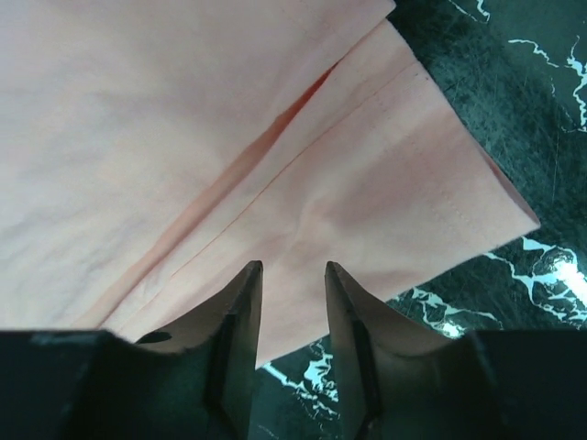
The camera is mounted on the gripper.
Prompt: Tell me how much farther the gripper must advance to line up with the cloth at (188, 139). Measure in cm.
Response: Roughly 5.0 centimetres ahead of the tips.

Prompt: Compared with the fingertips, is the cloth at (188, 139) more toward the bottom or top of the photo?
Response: The cloth at (188, 139) is nearer the top of the photo than the fingertips.

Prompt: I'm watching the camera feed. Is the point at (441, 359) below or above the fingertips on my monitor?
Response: The point at (441, 359) appears below the fingertips in the picture.

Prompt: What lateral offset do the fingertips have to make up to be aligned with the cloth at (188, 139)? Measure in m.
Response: It comes to 0.046 metres to the left.

